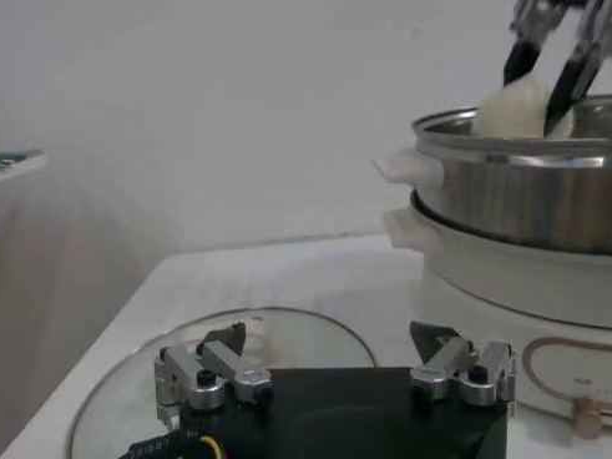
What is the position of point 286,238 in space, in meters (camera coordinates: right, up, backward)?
(-0.036, -0.017, -0.749)

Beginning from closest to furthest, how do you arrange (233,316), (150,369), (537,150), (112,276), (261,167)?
1. (537,150)
2. (150,369)
3. (233,316)
4. (261,167)
5. (112,276)

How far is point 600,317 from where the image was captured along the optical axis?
269 mm

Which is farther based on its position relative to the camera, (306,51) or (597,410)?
(306,51)

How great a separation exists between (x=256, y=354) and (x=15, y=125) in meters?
0.605

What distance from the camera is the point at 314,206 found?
0.728 meters

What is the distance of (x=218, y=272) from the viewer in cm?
65.9

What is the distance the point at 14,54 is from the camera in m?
0.644

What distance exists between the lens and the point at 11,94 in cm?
66.4

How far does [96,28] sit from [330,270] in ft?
1.699

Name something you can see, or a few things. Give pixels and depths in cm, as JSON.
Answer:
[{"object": "cover", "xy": [122, 388], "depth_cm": 40.9}]

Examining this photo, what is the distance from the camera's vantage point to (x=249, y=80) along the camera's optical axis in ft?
2.148

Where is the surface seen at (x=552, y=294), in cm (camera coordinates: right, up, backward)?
(17.0, -4.5, -27.9)

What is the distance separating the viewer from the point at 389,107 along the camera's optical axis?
2.192 feet

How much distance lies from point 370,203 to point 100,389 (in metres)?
0.496

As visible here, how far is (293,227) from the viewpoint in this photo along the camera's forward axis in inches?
29.18

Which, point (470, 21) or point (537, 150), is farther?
point (470, 21)

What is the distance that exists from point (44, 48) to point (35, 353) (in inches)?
23.32
